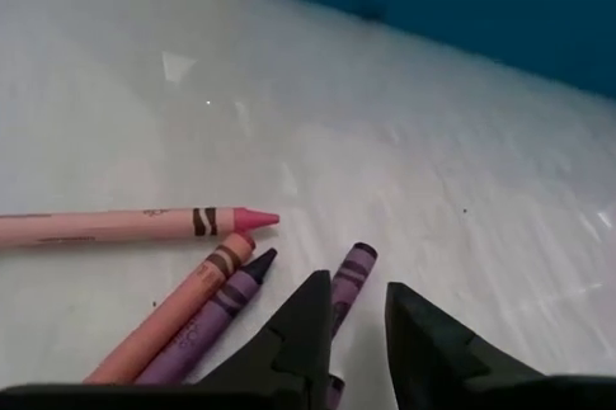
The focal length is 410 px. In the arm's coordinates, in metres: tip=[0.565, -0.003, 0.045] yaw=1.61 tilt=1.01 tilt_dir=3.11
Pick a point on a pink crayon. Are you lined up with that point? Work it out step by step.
Pink crayon: at (95, 229)
Spot straight below the gripper: (354, 301)
Error right in the image ≈ -0.068 m
Error up in the image ≈ 0.012 m
Image right, in the arm's axes = (cos(yaw), sin(yaw)) = (cos(1.61), sin(1.61)) = (-0.039, 0.999)
Image up, in the arm's axes = (-sin(yaw), cos(yaw)) = (-0.999, -0.039)
Move = error right · image right + error up · image up = -0.068 · (-0.039, 0.999) + 0.012 · (-0.999, -0.039) = (-0.009, -0.068) m
Goal = tip + move = (0.565, -0.003) + (-0.009, -0.068) = (0.556, -0.071) m
Length of the move = √((-0.009)² + (-0.068)²) = 0.069 m
Lined up (within 0.02 m)? 0.069 ≥ 0.02, so no
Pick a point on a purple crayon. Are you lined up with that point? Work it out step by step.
Purple crayon: at (349, 273)
Spot straight below the gripper: (354, 301)
Error right in the image ≈ -0.001 m
Error up in the image ≈ 0.008 m
Image right, in the arm's axes = (cos(yaw), sin(yaw)) = (cos(1.61), sin(1.61)) = (-0.039, 0.999)
Image up, in the arm's axes = (-sin(yaw), cos(yaw)) = (-0.999, -0.039)
Move = error right · image right + error up · image up = -0.001 · (-0.039, 0.999) + 0.008 · (-0.999, -0.039) = (-0.008, -0.001) m
Goal = tip + move = (0.565, -0.003) + (-0.008, -0.001) = (0.557, -0.004) m
Length of the move = √((-0.008)² + (-0.001)²) = 0.008 m
Lined up (within 0.02 m)? 0.008 < 0.02, so yes
